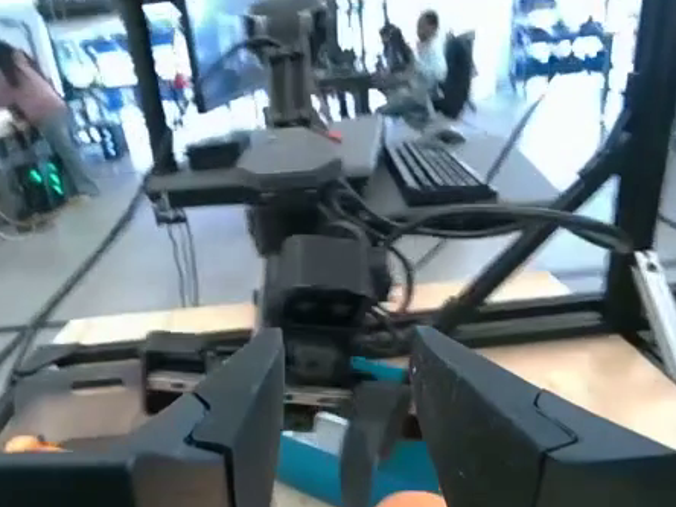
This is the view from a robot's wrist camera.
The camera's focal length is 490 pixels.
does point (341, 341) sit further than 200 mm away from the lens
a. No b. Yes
b. Yes
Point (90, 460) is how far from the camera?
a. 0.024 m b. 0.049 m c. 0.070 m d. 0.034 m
d. 0.034 m
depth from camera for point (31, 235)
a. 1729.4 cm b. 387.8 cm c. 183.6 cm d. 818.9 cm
b. 387.8 cm
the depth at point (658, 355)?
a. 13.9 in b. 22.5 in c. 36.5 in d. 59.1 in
b. 22.5 in
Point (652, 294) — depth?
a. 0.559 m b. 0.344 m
a. 0.559 m
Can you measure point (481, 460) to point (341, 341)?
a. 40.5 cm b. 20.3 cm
b. 20.3 cm
